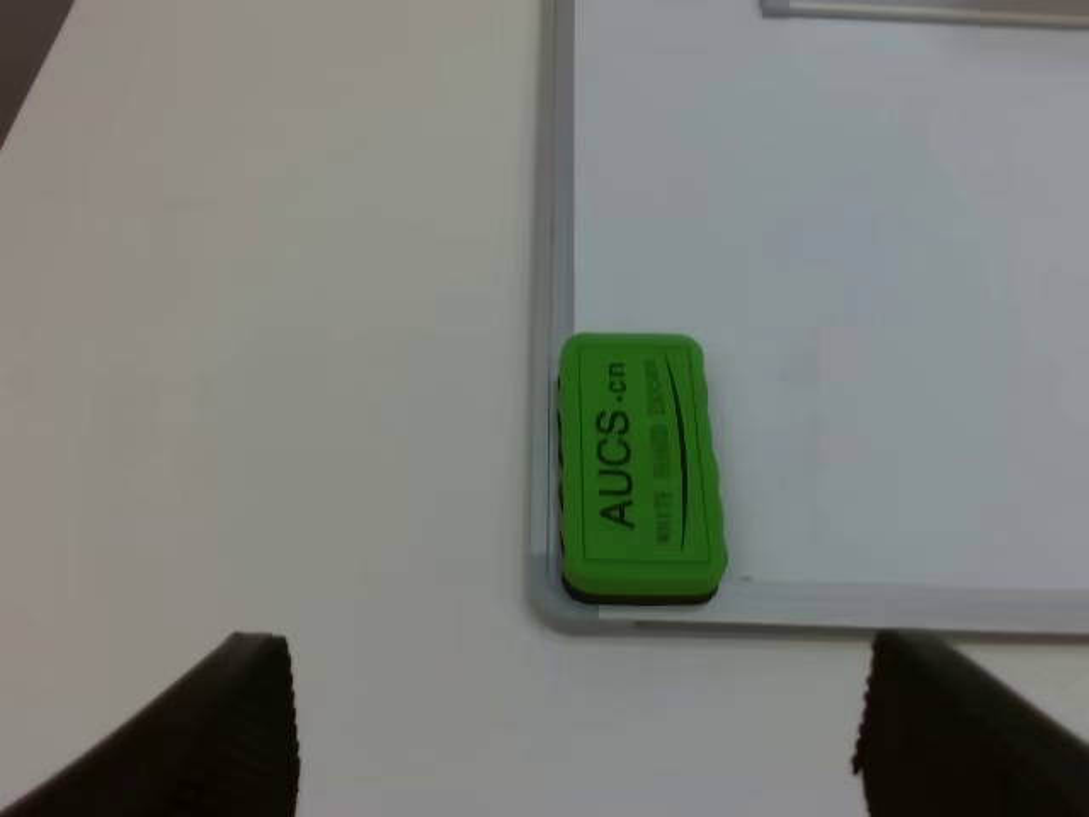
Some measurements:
> open gripper how much for the eraser? Answer in m. Tell me briefly.
roughly 0.058 m
> distance from camera to the eraser? Answer in m. Tell me briefly.
I'd say 0.371 m.
